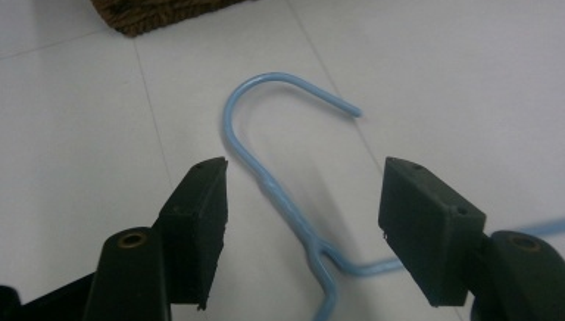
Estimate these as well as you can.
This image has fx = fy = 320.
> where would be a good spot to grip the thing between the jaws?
the straight neck just below the hook
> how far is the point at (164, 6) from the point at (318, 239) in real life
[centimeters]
about 14.5 centimetres
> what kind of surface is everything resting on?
a white surface with thin seam lines
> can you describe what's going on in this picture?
a blue hanger lies on a white surface with thin lines across it, its hook curving at the top and its arms running out of view. two dark gripper jaws are open on either side of it. part of a brown, rough-textured object shows at the top left edge.
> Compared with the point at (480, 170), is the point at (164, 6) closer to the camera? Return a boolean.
false
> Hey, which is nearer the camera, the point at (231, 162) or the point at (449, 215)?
the point at (449, 215)
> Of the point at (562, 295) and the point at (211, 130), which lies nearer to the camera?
the point at (562, 295)
